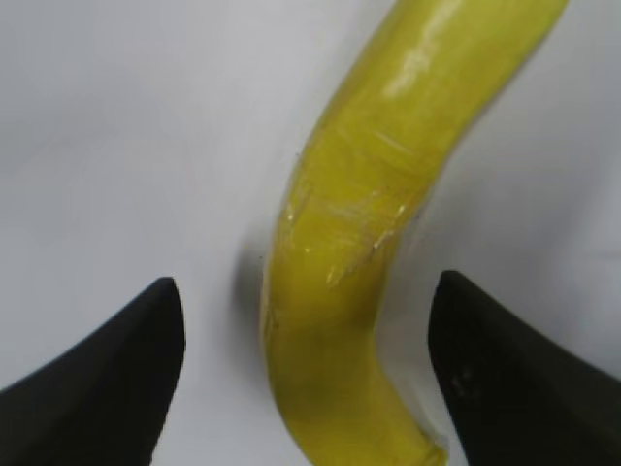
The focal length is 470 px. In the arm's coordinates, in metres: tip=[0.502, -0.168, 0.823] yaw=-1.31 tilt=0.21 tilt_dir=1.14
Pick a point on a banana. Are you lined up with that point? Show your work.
Banana: at (349, 252)
Going straight down, the gripper lands at: (317, 282)
Error right in the image ≈ 0.010 m
Error up in the image ≈ 0.009 m
Image right, in the arm's axes = (cos(yaw), sin(yaw)) = (cos(-1.31), sin(-1.31)) = (0.258, -0.966)
Image up, in the arm's axes = (-sin(yaw), cos(yaw)) = (0.966, 0.258)
Move = error right × image right + error up × image up = 0.010 × (0.258, -0.966) + 0.009 × (0.966, 0.258) = (0.011, -0.007) m
New position = tip + move = (0.502, -0.168) + (0.011, -0.007) = (0.513, -0.175) m
Distance to move = √(0.011² + (-0.007)²) = 0.013 m
Lined up (within 0.02 m)? 0.013 < 0.02, so yes
